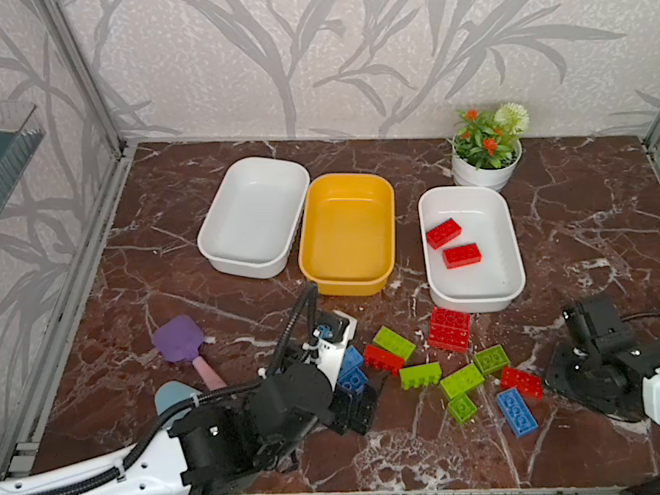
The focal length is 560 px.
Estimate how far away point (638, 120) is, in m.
1.231
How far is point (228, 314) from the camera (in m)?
0.974
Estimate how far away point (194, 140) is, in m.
1.237
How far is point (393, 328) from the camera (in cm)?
95.0
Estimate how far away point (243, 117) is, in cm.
122.6
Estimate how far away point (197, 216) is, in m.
1.112
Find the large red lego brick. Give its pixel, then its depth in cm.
(447, 330), 94.2 cm
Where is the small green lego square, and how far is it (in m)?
(462, 408), 0.851 m
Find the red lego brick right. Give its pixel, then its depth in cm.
(437, 237), 103.9 cm
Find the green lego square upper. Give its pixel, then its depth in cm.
(493, 359), 90.1 cm
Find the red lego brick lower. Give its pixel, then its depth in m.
(510, 377), 0.879 m
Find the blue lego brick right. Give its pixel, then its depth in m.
(513, 406), 0.854 m
